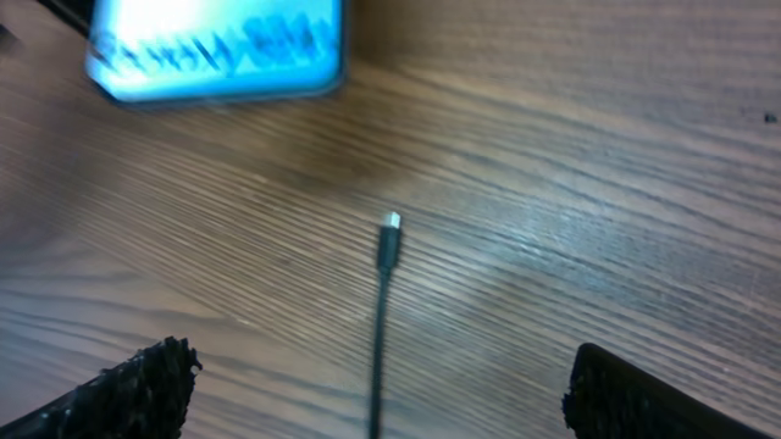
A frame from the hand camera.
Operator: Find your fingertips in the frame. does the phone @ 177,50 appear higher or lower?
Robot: higher
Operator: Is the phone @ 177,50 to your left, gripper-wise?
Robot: yes
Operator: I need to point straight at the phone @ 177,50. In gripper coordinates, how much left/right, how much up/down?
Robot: left: 6.9 cm, then up: 6.8 cm
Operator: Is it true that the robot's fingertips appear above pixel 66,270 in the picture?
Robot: no
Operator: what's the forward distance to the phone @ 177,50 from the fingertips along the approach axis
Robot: 6.8 cm
